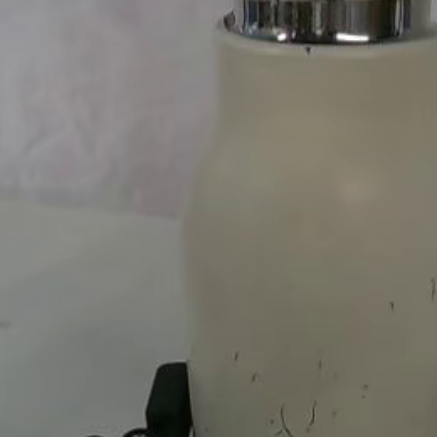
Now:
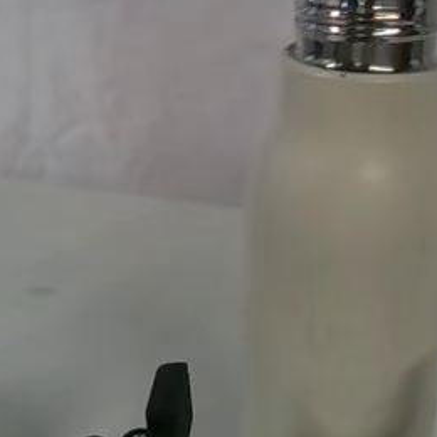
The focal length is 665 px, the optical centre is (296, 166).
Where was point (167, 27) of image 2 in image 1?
[141, 27]
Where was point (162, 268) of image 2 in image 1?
[135, 292]
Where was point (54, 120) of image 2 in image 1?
[25, 131]
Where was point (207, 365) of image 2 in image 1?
hidden
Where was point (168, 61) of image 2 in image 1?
[144, 63]
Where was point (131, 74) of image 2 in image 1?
[105, 79]
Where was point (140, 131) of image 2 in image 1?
[117, 141]
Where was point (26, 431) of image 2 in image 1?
out of view
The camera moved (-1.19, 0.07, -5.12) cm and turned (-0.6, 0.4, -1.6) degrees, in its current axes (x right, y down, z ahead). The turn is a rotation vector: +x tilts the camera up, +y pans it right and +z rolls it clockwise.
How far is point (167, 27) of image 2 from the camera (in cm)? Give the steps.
Match in image 1: (141, 27)
Lens distortion: small
Corrected for the turn = (141, 27) rotated by (0.6, -0.4, 1.6) degrees = (140, 15)
Disparity in x = 140 - 167 = -27 px
Pixels from centre = 140 - 296 = -156 px
Depth = (focal length * move right - pixels from centre * move ahead) / disparity = (665 * (-1.19) - (-156) * (-5.12)) / (-27) = (-791.35 - 798.72) / (-27) = -1590.07 / (-27) = 58.9 cm
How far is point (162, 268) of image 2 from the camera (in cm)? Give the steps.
Match in image 1: (135, 292)
Lens distortion: small
Corrected for the turn = (135, 292) rotated by (0.6, -0.4, 1.6) degrees = (127, 280)
Disparity in x = 127 - 162 = -35 px
Pixels from centre = 127 - 296 = -169 px
Depth = (focal length * move right - pixels from centre * move ahead) / disparity = (665 * (-1.19) - (-169) * (-5.12)) / (-35) = (-791.35 - 865.28) / (-35) = -1656.63 / (-35) = 47.3 cm
